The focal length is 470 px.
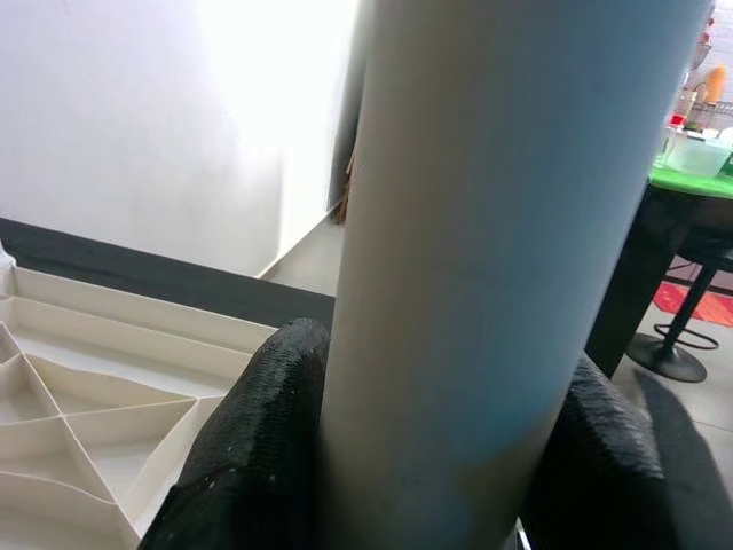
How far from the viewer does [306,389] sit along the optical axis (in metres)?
0.070

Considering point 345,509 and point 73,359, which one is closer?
point 345,509

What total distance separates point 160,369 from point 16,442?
119 millimetres

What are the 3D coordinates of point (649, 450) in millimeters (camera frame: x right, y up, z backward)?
(33, -21, -56)

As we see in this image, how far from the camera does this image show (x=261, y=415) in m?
0.062

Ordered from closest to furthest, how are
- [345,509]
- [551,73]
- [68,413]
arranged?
1. [551,73]
2. [345,509]
3. [68,413]

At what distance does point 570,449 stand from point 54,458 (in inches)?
13.53

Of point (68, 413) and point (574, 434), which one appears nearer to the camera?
point (574, 434)

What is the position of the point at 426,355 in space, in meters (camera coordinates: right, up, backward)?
(0.006, -0.009, -0.052)

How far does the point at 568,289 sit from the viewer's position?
52 millimetres

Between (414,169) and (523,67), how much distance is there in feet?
0.046

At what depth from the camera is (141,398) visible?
353mm

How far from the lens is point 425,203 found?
0.049m

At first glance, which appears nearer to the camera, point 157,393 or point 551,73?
point 551,73

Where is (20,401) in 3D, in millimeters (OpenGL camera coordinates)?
(-261, -94, -337)

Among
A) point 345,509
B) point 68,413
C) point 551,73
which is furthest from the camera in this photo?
point 68,413

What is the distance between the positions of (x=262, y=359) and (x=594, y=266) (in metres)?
0.050

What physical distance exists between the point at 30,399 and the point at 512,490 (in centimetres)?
39.7

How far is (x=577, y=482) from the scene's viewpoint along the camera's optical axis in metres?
0.059

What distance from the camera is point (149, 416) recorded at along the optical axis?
0.331 metres

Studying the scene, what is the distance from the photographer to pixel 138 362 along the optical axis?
40.5 cm

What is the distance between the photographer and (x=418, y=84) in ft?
0.152
